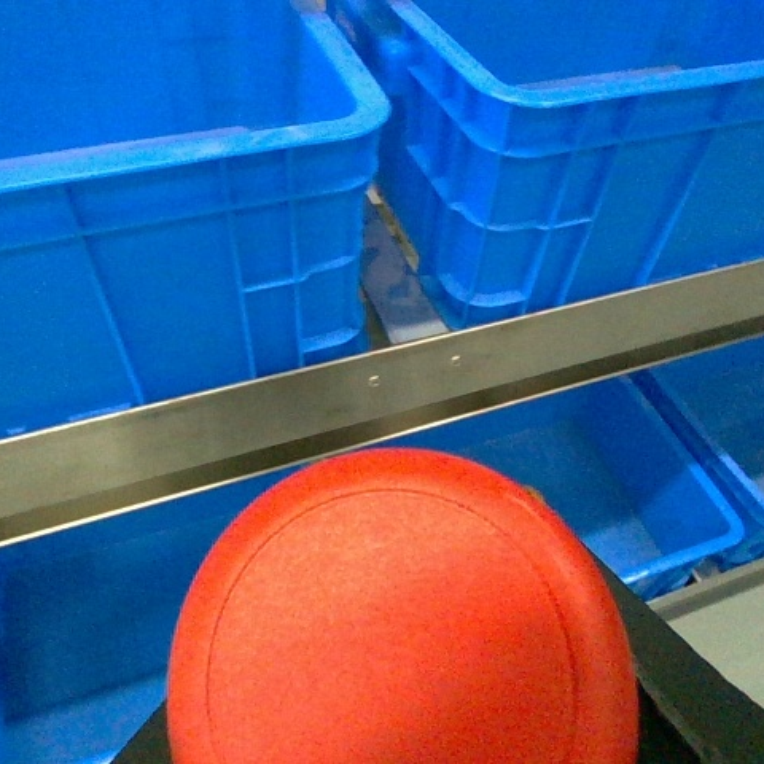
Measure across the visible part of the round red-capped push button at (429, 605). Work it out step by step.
True size ≈ 4.4 cm
Edge pixels: (183, 605), (615, 605)
Size in pixels = 615 - 183 = 432 px
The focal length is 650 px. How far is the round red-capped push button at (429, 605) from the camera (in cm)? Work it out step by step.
Depth = focal length × true size / size in pixels = 650 × 4.4 / 432 = 6.6 cm
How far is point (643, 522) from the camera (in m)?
0.905
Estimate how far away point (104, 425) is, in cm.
34.8
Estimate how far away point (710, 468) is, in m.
0.813
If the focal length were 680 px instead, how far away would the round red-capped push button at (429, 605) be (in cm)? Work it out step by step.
Depth = focal length × true size / size in pixels = 680 × 4.4 / 432 = 6.9 cm
